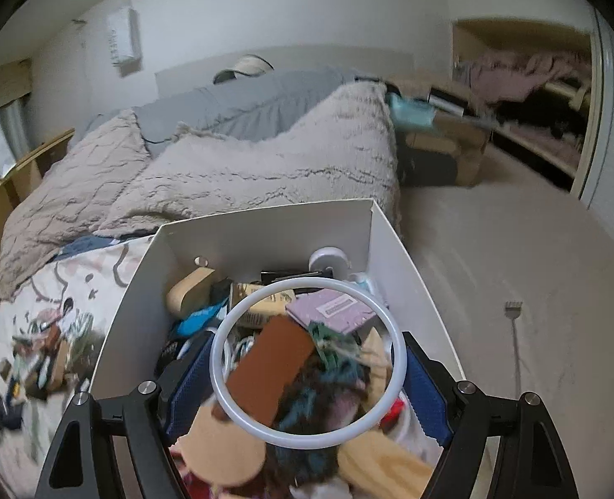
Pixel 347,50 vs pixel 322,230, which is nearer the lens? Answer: pixel 322,230
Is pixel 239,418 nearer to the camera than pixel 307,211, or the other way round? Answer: pixel 239,418
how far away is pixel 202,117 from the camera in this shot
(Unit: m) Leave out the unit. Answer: 0.687
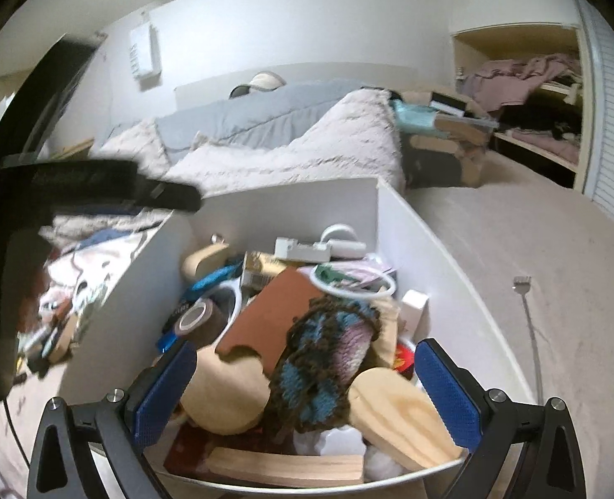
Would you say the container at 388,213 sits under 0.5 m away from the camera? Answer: yes
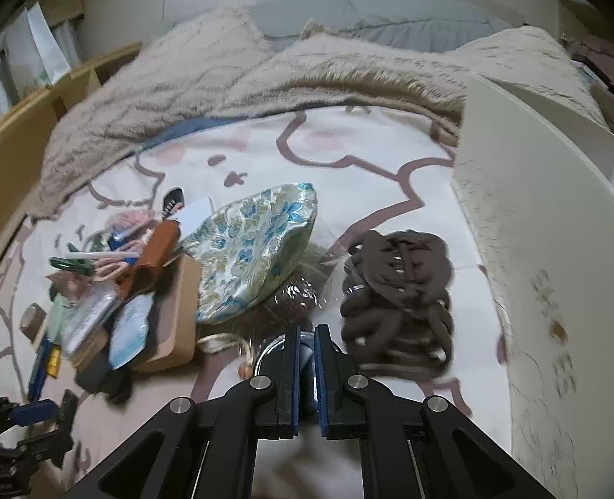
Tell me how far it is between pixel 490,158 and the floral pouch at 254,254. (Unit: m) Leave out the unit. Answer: 0.167
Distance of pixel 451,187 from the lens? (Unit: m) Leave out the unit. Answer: 0.210
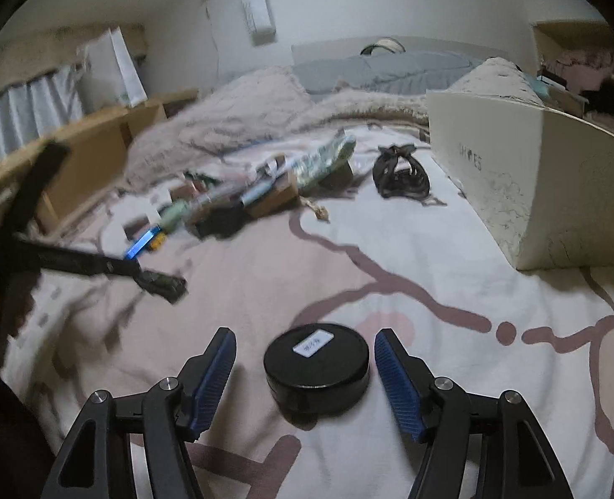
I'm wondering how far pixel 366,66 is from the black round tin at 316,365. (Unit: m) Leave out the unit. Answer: 0.999
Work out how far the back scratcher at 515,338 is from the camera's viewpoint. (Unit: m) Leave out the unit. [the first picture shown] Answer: 0.241
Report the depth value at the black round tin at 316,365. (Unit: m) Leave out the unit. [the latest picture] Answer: 0.100
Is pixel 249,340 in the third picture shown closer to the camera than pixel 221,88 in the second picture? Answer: yes
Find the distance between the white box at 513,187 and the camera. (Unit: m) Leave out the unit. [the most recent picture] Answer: 0.136
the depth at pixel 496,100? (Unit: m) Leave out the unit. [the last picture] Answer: 0.129
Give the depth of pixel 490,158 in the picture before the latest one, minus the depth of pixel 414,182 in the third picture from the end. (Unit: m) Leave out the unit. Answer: -0.454
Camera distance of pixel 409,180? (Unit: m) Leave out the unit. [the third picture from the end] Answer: 0.587
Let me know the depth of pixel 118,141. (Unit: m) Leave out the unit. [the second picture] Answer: 0.655
